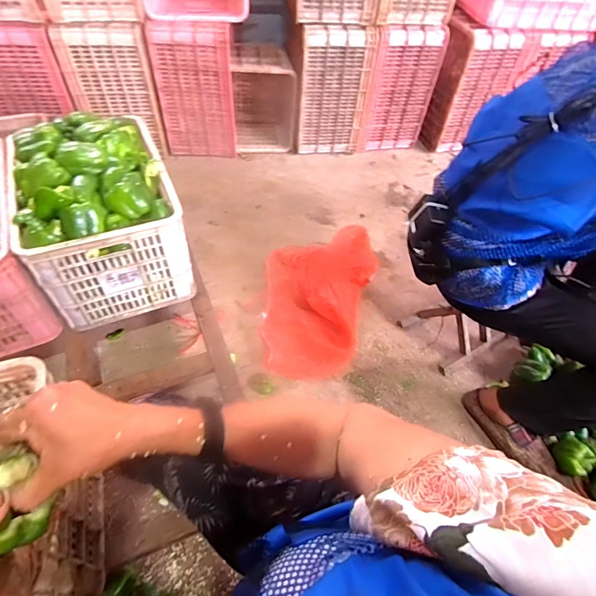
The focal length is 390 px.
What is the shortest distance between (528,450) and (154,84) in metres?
1.627

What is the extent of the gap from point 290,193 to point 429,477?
137.5 cm

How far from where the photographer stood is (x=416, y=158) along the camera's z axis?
1.596 m

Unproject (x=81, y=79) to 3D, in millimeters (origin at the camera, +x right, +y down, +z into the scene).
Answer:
(-776, -782, 1396)

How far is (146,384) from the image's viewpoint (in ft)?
3.043

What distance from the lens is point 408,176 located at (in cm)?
155.5

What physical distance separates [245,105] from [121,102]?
53.4 centimetres

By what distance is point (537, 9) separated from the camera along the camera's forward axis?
3.929 ft

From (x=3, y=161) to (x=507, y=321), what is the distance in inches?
49.73

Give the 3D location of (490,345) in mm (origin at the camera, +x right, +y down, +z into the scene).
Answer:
(538, 131, 1089)

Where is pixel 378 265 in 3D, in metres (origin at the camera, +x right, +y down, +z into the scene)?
(0.267, -0.106, 1.291)

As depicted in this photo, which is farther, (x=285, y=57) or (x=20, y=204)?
(x=285, y=57)

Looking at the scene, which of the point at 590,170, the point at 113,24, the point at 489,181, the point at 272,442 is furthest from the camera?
the point at 113,24

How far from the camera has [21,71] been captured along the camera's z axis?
4.505 ft

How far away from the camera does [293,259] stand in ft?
4.218

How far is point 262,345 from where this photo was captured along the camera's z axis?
3.712 ft

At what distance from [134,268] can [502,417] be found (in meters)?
0.948

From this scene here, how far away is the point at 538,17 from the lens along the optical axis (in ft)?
3.965

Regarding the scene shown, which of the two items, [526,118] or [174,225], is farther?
[174,225]

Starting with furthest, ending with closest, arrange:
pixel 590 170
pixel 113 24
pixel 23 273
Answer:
pixel 113 24, pixel 23 273, pixel 590 170

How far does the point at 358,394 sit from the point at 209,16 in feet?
4.244

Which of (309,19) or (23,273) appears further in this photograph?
(309,19)

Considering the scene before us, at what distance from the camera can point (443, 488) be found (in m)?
0.254
